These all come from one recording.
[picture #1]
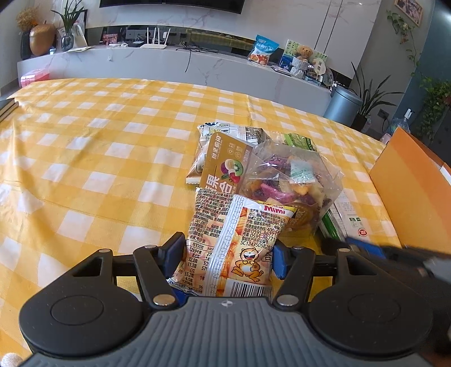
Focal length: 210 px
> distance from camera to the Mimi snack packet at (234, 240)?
Around 12.5 centimetres.
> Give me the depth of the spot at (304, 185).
15.3 centimetres, roughly.
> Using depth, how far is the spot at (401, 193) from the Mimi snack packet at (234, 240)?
It's about 28.4 centimetres.
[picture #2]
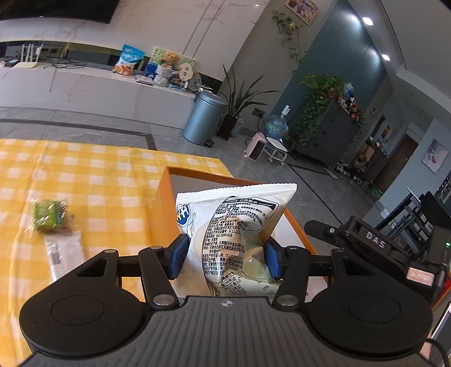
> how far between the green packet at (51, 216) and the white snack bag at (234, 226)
Roughly 26.4 centimetres.
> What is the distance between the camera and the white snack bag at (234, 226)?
11.8 centimetres, roughly.
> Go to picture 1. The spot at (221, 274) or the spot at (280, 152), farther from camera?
Probably the spot at (280, 152).
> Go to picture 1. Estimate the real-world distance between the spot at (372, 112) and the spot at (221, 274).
My estimate is 236.9 centimetres.
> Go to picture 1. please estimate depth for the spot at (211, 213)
13.6 centimetres.
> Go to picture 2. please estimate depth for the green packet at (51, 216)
Approximately 21.1 centimetres.
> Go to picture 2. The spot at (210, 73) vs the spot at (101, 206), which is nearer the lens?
The nearer one is the spot at (101, 206).
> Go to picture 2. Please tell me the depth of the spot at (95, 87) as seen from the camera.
Roughly 111.5 centimetres from the viewpoint.
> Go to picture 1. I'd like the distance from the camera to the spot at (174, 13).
Approximately 119.2 centimetres.
